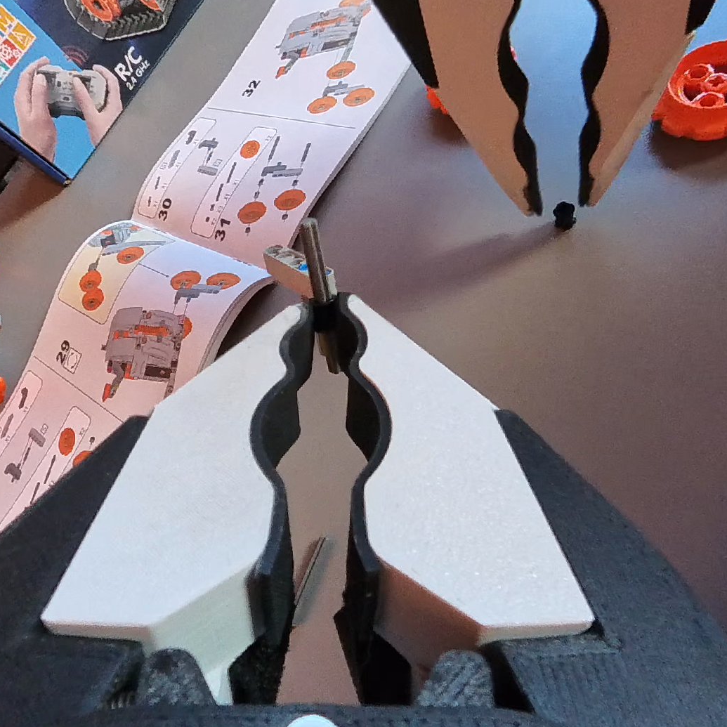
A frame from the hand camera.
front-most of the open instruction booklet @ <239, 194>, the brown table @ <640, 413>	the brown table
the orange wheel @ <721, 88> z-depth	20.5 cm
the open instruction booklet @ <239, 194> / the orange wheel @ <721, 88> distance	20.6 cm
